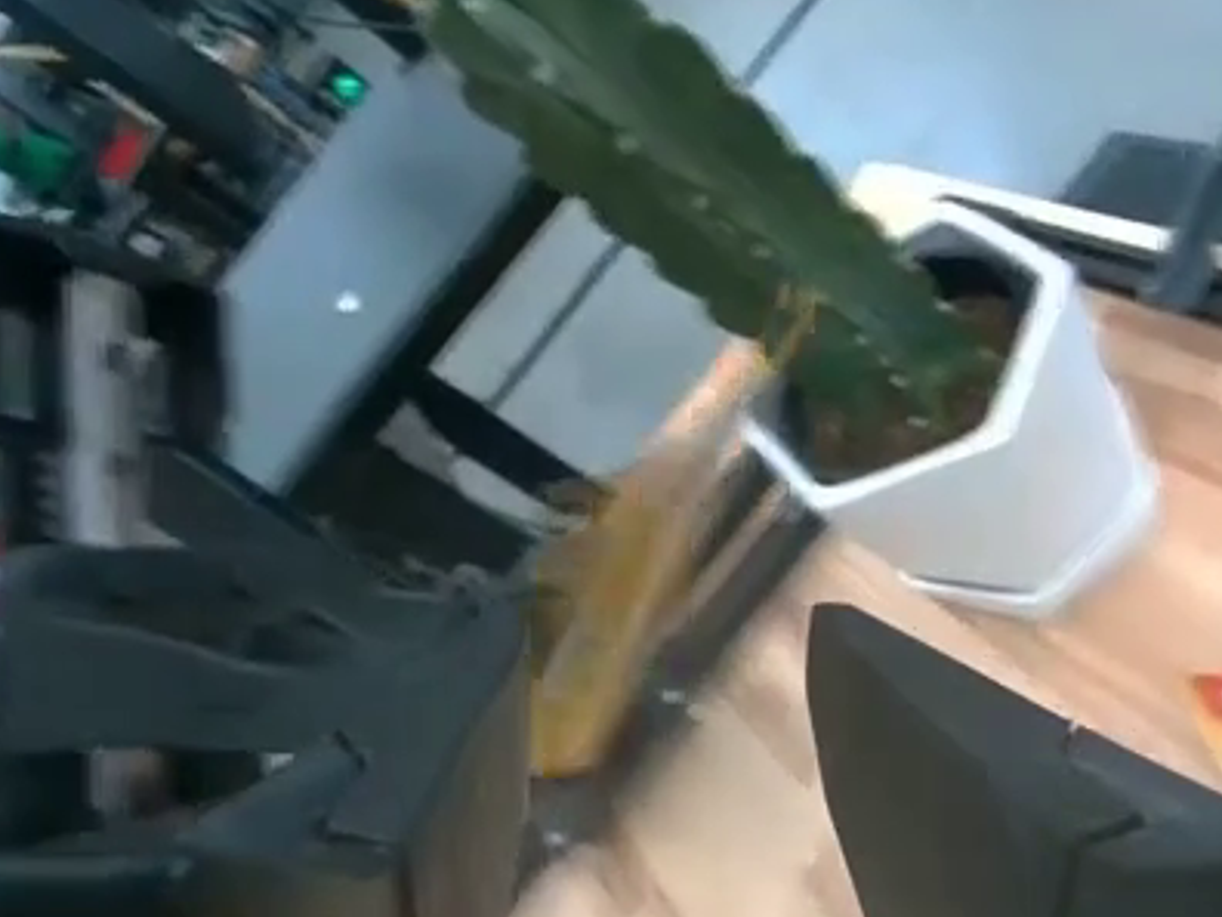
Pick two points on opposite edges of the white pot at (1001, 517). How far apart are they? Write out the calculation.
Actual size ≈ 12.7 cm
Edge pixels: (878, 555), (1087, 315)
Size in the image = √((1087 - 878)² + (555 - 315)²) = 318 px
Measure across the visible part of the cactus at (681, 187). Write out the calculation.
Actual size ≈ 6.0 cm
Edge pixels: (633, 242), (754, 106)
Size in the image = √((754 - 633)² + (242 - 106)²) = 182 px
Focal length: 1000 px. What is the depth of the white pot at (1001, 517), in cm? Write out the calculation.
Distance = focal length × actual size / size in the image = 1000 × 12.7 / 318 = 39.9 cm
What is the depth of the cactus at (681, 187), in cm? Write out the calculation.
Distance = focal length × actual size / size in the image = 1000 × 6.0 / 182 = 33.0 cm
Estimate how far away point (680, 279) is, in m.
0.367
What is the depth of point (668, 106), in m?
0.309
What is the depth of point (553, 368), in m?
2.658
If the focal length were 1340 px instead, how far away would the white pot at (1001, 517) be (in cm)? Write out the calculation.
Distance = focal length × actual size / size in the image = 1340 × 12.7 / 318 = 53.5 cm
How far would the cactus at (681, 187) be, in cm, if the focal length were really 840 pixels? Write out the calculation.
Distance = focal length × actual size / size in the image = 840 × 6.0 / 182 = 27.7 cm
